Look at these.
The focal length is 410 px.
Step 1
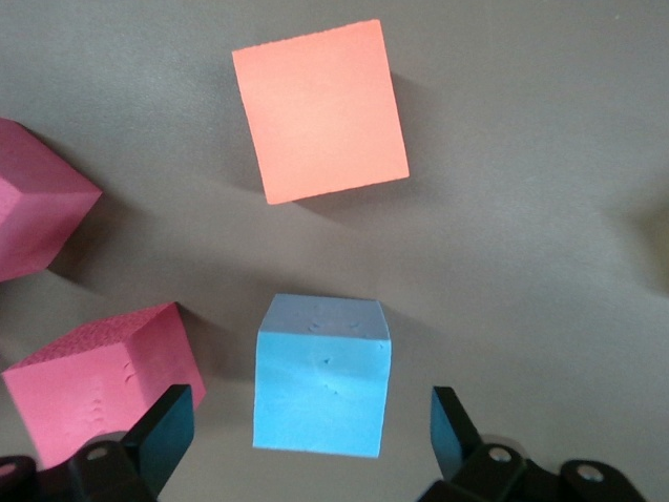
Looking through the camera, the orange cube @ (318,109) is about 16 centimeters away.
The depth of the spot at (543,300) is 24 centimeters.
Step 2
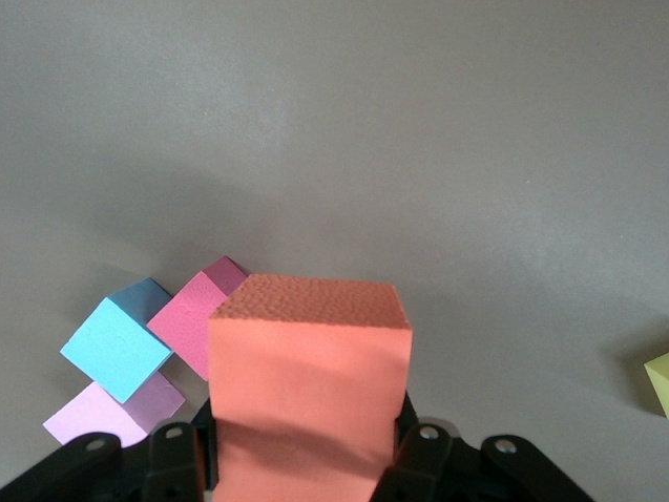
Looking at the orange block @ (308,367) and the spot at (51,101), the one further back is the spot at (51,101).
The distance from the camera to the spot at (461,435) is 36 centimeters.
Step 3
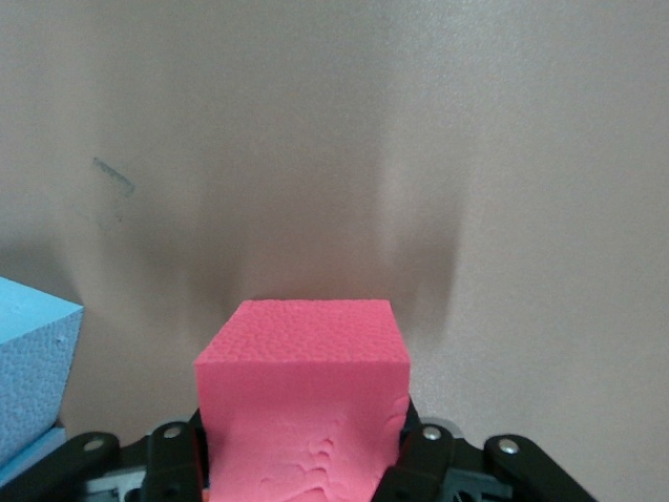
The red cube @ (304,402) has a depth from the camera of 11 centimeters.
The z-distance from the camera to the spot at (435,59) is 15 centimeters.
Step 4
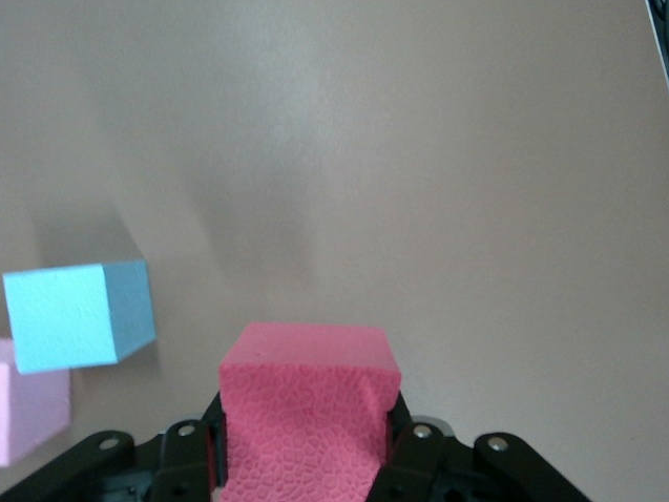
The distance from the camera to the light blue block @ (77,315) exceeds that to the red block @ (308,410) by 12 centimeters.
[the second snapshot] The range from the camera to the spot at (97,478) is 10 centimeters.
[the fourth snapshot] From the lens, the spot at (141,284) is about 29 centimeters away.
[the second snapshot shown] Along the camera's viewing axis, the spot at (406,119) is 31 centimeters out.
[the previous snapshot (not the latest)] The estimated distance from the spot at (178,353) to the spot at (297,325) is 7 centimeters.
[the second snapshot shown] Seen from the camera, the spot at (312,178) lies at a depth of 33 centimeters.
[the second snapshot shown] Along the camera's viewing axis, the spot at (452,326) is 35 centimeters out.
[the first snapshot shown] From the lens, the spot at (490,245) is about 23 centimeters away.
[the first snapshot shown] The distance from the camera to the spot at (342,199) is 23 centimeters.
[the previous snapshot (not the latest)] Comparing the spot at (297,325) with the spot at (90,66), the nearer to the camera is the spot at (297,325).
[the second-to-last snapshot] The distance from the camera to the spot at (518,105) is 15 centimeters.
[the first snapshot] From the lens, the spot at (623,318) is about 24 centimeters away.
